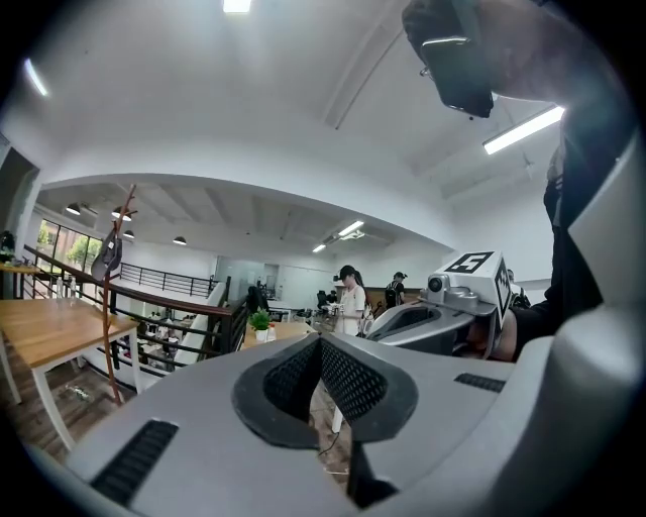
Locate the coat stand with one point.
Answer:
(106,305)

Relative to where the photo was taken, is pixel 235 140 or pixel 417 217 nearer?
pixel 235 140

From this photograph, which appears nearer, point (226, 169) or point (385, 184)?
point (226, 169)

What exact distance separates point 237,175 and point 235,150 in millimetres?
319

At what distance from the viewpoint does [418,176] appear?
2.065 meters

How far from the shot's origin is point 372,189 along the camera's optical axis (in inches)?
65.57

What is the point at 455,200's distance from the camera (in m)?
2.357

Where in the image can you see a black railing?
(172, 303)

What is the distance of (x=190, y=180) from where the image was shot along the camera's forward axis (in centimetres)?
105.3

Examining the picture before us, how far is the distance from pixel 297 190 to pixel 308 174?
24.3 cm

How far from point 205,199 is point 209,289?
3592 millimetres

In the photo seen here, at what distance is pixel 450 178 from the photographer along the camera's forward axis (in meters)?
2.049

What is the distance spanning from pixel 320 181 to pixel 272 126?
882mm

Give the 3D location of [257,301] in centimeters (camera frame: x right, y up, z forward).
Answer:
(-103.9, -70.5, 234.1)

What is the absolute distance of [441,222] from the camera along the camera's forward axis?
2.164 meters

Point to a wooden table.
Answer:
[40, 333]

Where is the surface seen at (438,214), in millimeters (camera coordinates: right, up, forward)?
(1991, 749, 2156)

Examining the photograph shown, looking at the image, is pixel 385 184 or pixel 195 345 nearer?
pixel 385 184

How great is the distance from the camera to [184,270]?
5.000 m

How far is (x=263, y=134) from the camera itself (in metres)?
1.295
